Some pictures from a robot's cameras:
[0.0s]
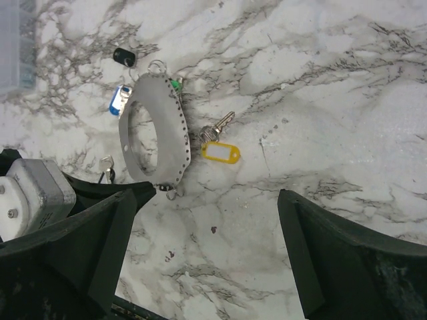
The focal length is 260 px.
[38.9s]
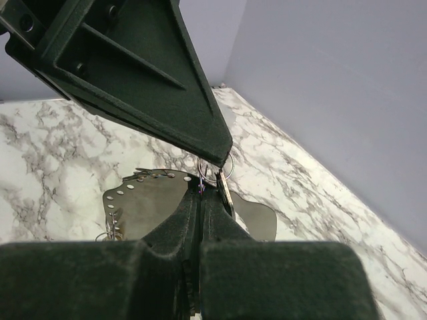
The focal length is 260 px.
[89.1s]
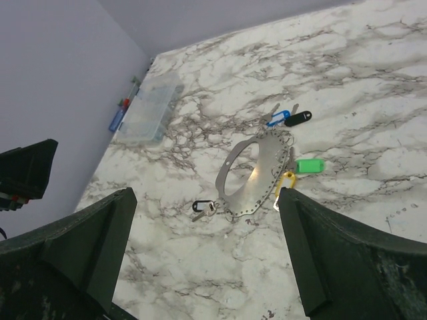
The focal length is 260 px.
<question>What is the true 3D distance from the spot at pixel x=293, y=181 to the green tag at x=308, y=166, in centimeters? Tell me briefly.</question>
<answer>~3.4 cm</answer>
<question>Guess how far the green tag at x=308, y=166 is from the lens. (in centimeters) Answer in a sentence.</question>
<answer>The green tag at x=308, y=166 sits about 41.1 cm away.</answer>
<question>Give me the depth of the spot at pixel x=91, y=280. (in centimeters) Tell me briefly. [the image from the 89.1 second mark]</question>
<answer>10.0 cm from the camera.</answer>
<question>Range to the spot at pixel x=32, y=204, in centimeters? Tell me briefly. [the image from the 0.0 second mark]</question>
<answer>Around 15.4 cm.</answer>
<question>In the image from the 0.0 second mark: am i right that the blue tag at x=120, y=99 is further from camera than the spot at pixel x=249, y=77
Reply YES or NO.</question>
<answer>YES.</answer>
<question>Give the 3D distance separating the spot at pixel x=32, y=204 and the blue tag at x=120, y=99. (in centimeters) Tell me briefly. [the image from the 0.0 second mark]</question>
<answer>~27.5 cm</answer>
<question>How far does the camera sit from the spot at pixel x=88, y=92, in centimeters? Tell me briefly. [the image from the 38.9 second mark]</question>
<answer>Roughly 10.3 cm from the viewpoint.</answer>
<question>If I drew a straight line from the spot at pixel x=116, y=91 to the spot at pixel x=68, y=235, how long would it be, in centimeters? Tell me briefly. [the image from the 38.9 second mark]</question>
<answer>34.9 cm</answer>
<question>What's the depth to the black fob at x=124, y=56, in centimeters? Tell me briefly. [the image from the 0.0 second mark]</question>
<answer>39.2 cm from the camera.</answer>
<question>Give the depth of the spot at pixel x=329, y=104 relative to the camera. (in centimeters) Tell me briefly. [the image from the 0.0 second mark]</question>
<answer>Around 25.8 cm.</answer>
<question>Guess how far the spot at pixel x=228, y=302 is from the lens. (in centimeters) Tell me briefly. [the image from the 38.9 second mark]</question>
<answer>Close to 2.8 cm.</answer>
